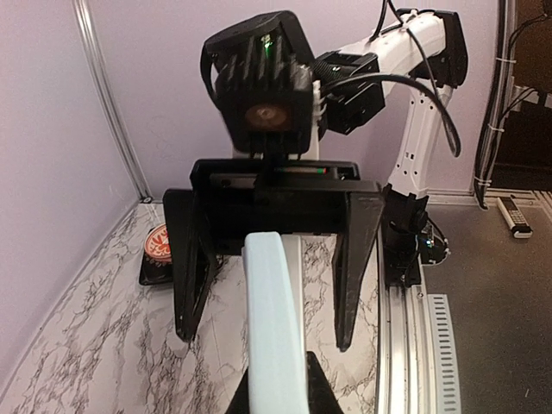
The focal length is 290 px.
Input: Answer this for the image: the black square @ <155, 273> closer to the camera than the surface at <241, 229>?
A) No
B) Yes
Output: A
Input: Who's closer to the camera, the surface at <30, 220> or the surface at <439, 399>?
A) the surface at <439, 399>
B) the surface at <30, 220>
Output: A
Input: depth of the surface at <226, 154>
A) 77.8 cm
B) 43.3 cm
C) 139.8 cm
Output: A
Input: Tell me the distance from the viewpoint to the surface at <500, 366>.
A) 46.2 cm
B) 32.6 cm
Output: B
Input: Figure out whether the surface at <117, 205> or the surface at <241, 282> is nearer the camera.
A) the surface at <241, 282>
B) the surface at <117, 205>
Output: A
